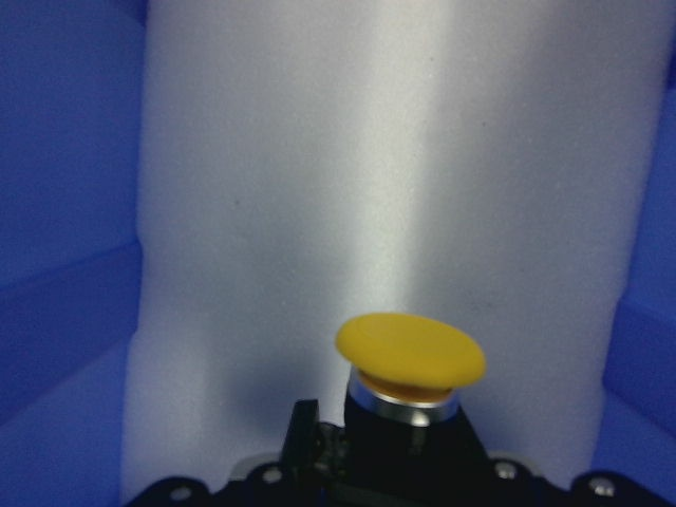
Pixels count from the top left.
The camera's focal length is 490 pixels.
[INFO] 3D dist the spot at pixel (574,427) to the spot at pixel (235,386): 13 centimetres
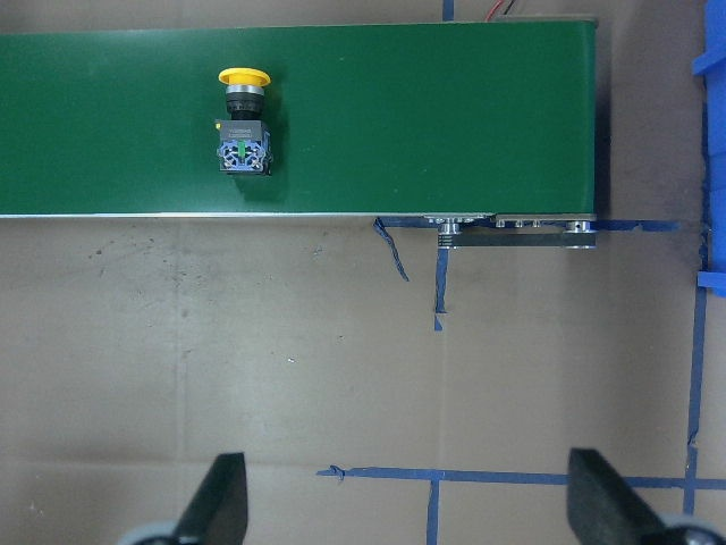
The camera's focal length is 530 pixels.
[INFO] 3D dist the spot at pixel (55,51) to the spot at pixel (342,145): 25 centimetres
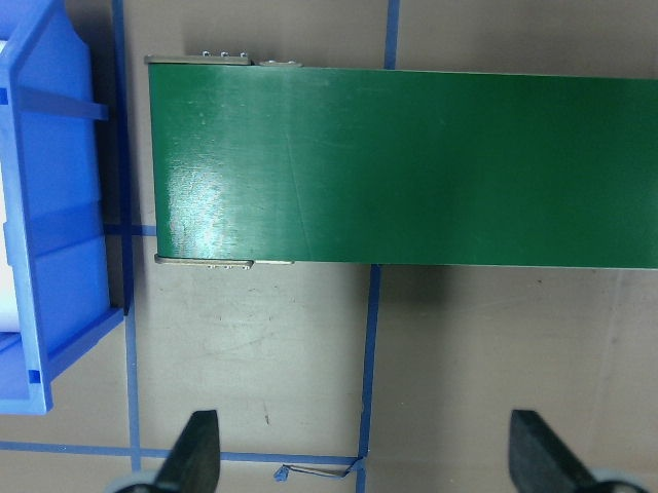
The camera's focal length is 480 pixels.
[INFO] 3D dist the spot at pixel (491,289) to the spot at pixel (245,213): 25 centimetres
